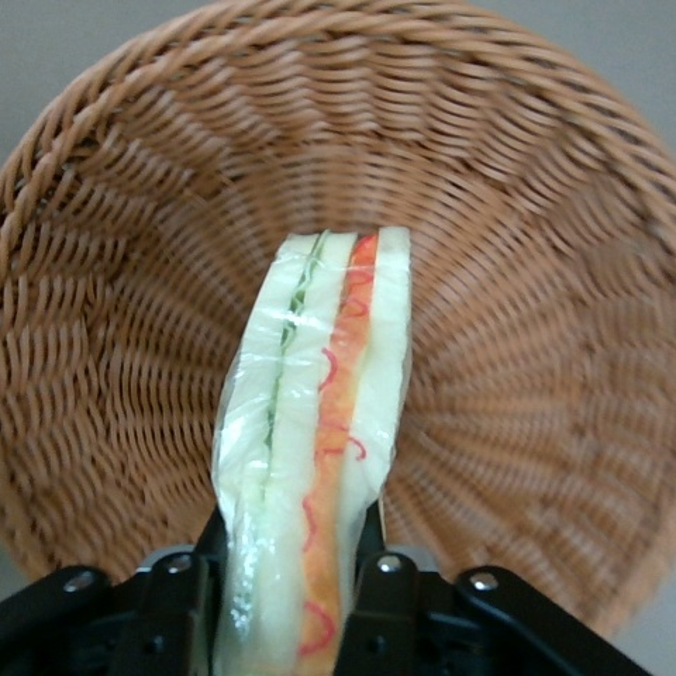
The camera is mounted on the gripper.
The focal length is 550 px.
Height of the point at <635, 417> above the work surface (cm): 3.5
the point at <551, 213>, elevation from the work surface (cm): 2.2
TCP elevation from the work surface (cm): 10.3
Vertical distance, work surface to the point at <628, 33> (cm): 0.0
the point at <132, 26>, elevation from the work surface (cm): 0.0
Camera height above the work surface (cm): 24.8
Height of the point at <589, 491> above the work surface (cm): 2.7
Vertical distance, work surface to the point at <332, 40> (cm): 4.8
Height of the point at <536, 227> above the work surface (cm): 1.5
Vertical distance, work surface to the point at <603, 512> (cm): 3.6
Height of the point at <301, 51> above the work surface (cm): 4.5
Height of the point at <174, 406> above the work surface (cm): 1.6
